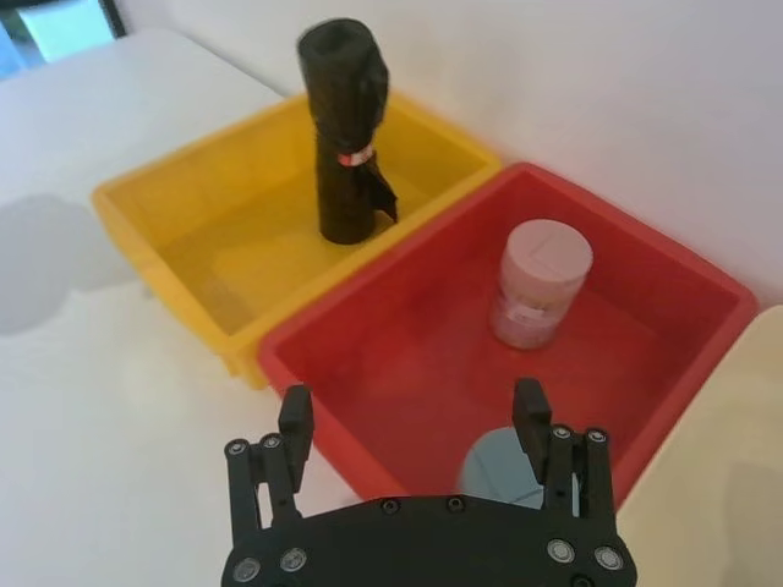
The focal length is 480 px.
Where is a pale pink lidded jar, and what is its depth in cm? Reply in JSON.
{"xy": [538, 287], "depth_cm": 27.6}
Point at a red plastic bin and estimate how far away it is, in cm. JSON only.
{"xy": [404, 366], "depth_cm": 32.4}
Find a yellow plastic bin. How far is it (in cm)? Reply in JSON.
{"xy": [234, 263], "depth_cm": 37.6}
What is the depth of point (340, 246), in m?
0.39
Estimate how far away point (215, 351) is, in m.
0.26
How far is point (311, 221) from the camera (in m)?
0.40
